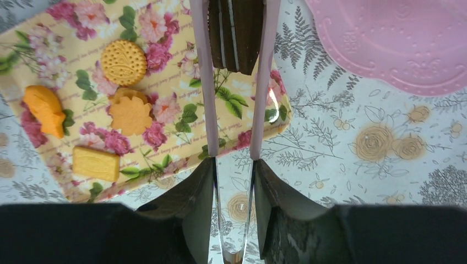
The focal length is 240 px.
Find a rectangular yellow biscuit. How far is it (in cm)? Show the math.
Location: (96, 164)
Edges: (73, 159), (118, 169)
Size in the image = √((118 - 73)² + (169 - 159)²) = 46 px
Physical size ≈ 5.7 cm
Depth = focal length · physical size / size in the image = 240 · 5.7 / 46 = 29.7 cm
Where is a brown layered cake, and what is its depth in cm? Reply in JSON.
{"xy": [235, 15], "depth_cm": 11.0}
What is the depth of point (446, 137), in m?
0.26
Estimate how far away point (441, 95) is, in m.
0.23
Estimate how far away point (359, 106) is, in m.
0.26
